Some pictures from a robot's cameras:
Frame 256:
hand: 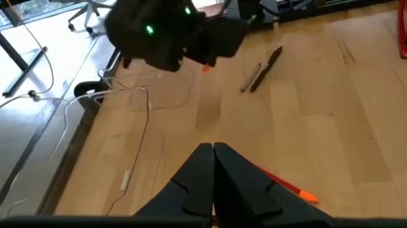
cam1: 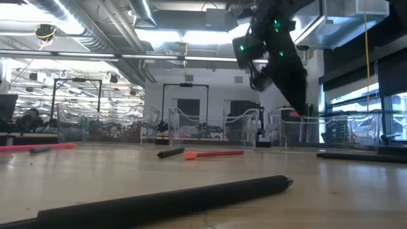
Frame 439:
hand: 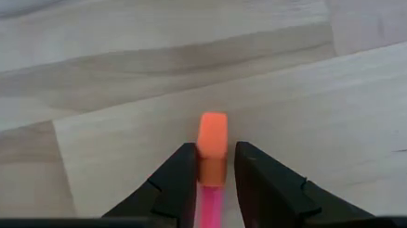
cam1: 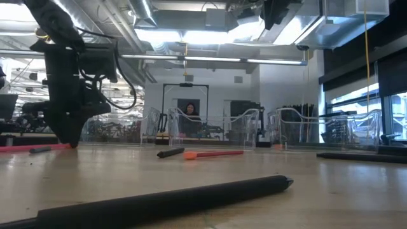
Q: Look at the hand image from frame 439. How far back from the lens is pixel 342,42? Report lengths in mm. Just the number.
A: 108
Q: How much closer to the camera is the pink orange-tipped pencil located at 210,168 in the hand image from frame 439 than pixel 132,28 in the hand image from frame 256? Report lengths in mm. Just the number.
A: 238
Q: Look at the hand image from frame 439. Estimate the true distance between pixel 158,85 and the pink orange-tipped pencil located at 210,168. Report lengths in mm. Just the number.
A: 35
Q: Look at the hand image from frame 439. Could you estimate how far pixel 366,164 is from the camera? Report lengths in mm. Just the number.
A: 113
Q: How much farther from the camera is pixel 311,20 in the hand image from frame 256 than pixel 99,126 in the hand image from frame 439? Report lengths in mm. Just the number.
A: 591
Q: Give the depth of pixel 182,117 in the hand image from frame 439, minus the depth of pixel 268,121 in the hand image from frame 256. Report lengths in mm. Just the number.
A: -419
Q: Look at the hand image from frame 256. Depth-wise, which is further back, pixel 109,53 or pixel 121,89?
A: pixel 109,53
